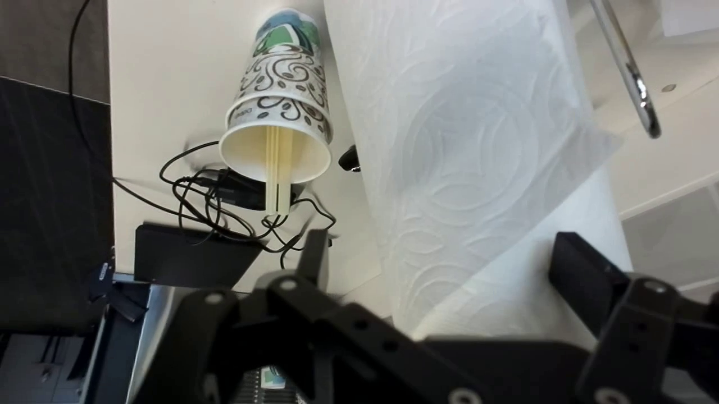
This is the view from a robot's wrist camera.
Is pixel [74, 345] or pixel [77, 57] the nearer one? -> Pixel [77, 57]
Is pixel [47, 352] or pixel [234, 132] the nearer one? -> Pixel [234, 132]
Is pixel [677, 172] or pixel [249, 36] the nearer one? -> Pixel [249, 36]
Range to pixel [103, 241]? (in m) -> ~3.22 m
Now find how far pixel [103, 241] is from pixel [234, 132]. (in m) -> ~3.51 m
